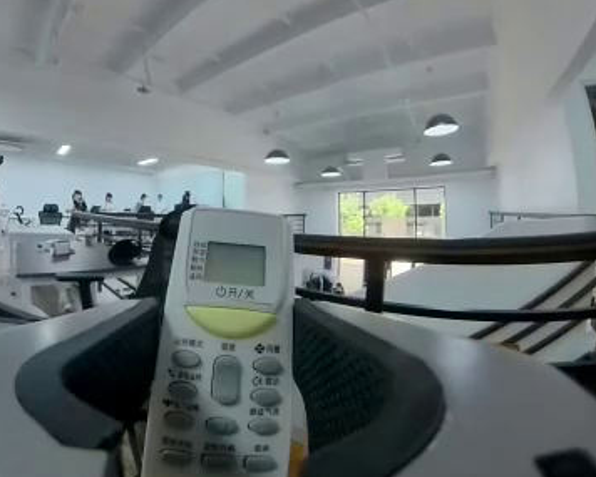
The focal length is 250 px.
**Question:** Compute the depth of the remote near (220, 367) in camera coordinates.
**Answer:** ~89 mm.

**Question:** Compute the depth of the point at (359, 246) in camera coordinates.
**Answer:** ~921 mm.

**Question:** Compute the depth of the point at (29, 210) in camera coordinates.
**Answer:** ~2973 mm.

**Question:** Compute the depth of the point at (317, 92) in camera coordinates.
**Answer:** ~4544 mm.

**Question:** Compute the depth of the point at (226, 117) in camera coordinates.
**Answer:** ~4986 mm.

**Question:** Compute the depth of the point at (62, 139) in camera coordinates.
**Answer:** ~2644 mm.

